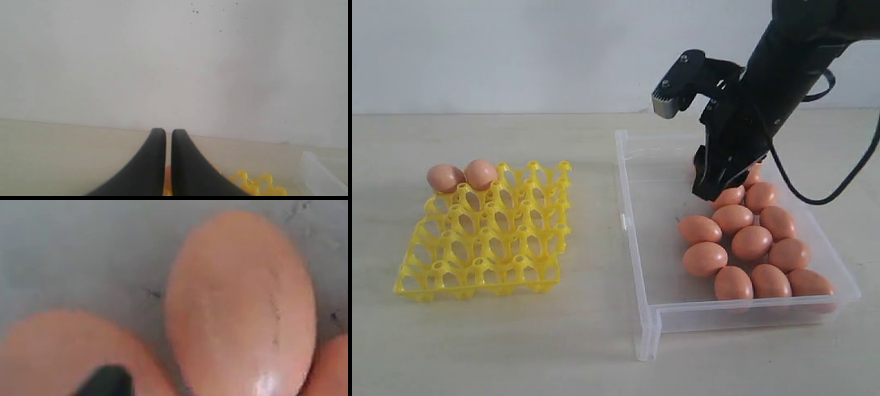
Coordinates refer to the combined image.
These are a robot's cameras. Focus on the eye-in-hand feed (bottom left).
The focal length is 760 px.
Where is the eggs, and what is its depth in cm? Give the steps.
Location: (242, 318)
Edge pixels: (166, 318), (316, 318)
Size in the image = 316 - 166 = 150 px
Actual size: about 4.1 cm
Distance from the camera = focal length * actual size / size in the image = 760 * 4.1 / 150 = 20.8 cm
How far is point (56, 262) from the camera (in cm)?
23.2
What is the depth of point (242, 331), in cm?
19.5
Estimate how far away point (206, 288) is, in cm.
19.9
